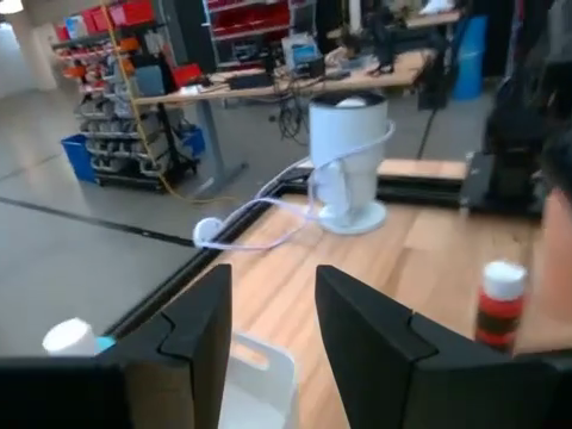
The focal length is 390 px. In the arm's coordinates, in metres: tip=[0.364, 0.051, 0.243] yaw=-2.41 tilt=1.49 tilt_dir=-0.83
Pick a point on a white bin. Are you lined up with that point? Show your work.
White bin: at (259, 403)
Going straight down, the gripper lands: below the picture
Gap right in the picture: about -0.028 m
Gap up in the picture: about 0.159 m
Picture right, in the arm's axes = (cos(yaw), sin(yaw)) = (cos(-2.41), sin(-2.41)) = (-0.744, -0.668)
Picture up, in the arm's axes = (-sin(yaw), cos(yaw)) = (0.668, -0.744)
Move = gap right * picture right + gap up * picture up = -0.028 * (-0.744, -0.668) + 0.159 * (0.668, -0.744) = (0.127, -0.100) m
New position = tip + move = (0.364, 0.051) + (0.127, -0.100) = (0.491, -0.049) m
Length of the move = sqrt(0.127^2 + (-0.100)^2) = 0.162 m
Lined up (within 0.02 m)? 0.162 >= 0.02, so no
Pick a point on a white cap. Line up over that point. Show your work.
White cap: at (503, 273)
Going straight down, the gripper lands: below the picture
Gap right in the picture: about 0.183 m
Gap up in the picture: about 0.169 m
Picture right, in the arm's axes = (cos(yaw), sin(yaw)) = (cos(-2.41), sin(-2.41)) = (-0.744, -0.668)
Picture up, in the arm's axes = (-sin(yaw), cos(yaw)) = (0.668, -0.744)
Move = gap right * picture right + gap up * picture up = 0.183 * (-0.744, -0.668) + 0.169 * (0.668, -0.744) = (-0.023, -0.248) m
New position = tip + move = (0.364, 0.051) + (-0.023, -0.248) = (0.341, -0.197) m
Length of the move = sqrt((-0.023)^2 + (-0.248)^2) = 0.249 m
Lined up before the move (within 0.02 m)? 0.249 >= 0.02, so no
